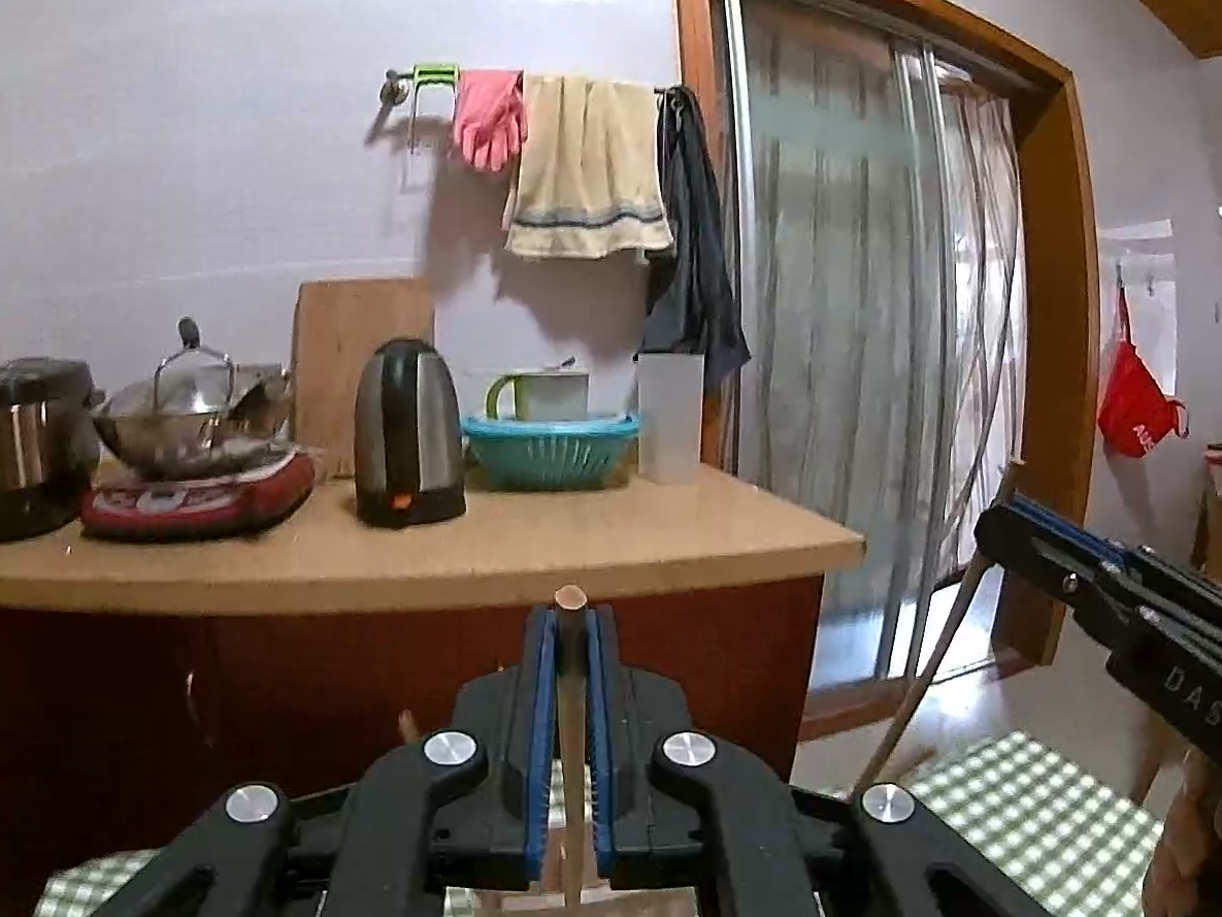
If the camera had to face the kettle squarely, which way would it rotate, right or left? Return JSON.
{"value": "left"}

If the image were rotated 180 degrees, which side would the kettle be on, right or left? Return JSON.
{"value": "right"}

